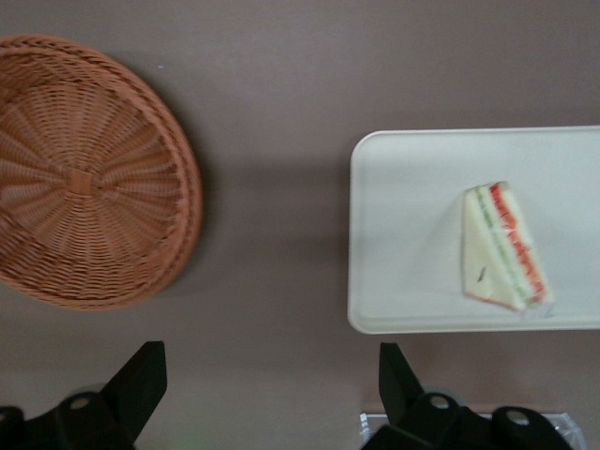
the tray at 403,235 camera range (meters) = 0.45
